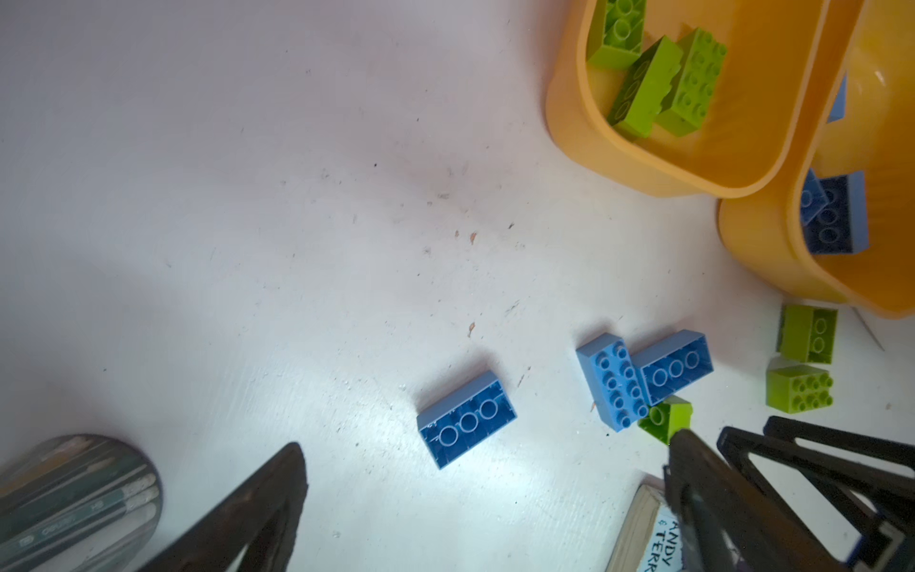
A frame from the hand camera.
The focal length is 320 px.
Which side should I shove the blue lego @ 617,390 from, left or right, so it slides out of the frame across the closer side edge?
Left.
Which way do you tap the blue lego @ 617,390, right or left in this view, to close the gap between it and the blue brick @ 474,412?
Left.
Were the lime green lego @ 684,106 and the blue brick @ 474,412 swapped, would the camera then see the lime green lego @ 684,106 to the right or left of the blue brick @ 474,412?
Left.
